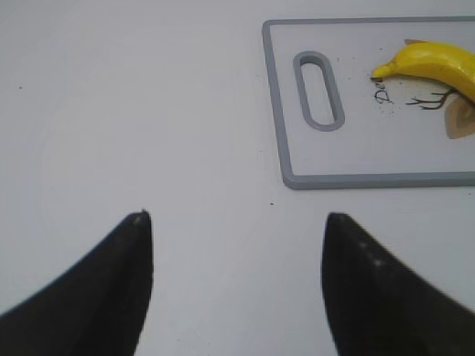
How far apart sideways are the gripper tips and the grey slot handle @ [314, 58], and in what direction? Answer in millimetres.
About 89 millimetres to the right.
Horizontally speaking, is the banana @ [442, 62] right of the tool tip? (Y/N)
Y
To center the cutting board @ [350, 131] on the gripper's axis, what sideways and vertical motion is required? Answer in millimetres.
Go 112 millimetres to the right and 80 millimetres down.
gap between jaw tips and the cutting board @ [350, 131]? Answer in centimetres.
Distance is 32.8 centimetres.
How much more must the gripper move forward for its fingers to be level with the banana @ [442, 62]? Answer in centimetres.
Estimated 34.4 centimetres.
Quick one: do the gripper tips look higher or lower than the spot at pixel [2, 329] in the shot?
The gripper tips are higher in the shot.
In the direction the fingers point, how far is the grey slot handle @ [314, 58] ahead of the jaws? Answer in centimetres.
Approximately 38.7 centimetres.
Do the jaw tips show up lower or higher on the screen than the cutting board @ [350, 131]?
In the photo, the jaw tips appear lower than the cutting board @ [350, 131].
